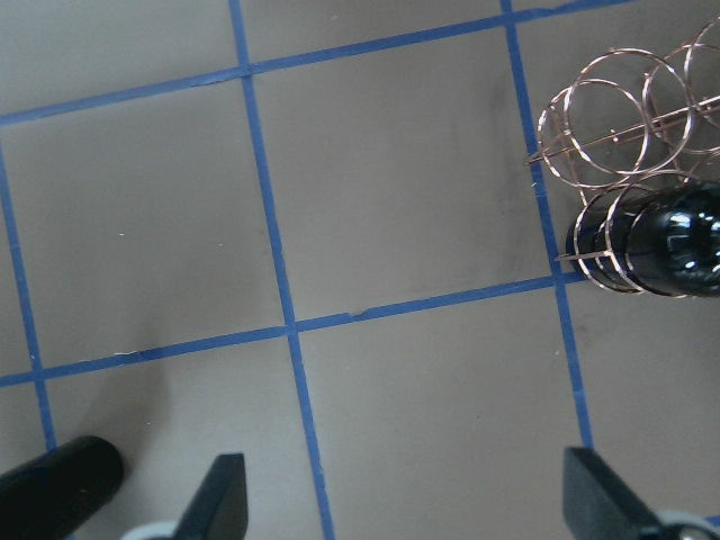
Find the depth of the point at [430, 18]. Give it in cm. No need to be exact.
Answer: 47 cm
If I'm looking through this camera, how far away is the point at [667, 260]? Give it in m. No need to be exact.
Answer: 0.30 m
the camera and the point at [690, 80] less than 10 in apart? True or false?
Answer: false
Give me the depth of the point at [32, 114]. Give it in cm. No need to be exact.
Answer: 48 cm
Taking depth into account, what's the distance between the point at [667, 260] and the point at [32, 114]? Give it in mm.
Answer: 538 mm
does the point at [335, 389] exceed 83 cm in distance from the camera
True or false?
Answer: false
